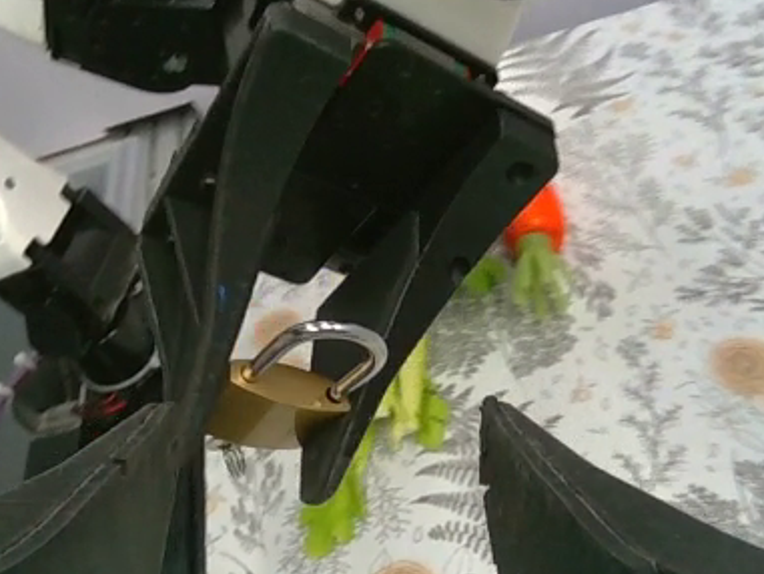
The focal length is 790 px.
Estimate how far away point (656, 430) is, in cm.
44.4
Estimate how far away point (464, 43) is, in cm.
21.2
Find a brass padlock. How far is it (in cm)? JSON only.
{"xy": [275, 402], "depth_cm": 21.5}
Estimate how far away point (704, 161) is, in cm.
55.8
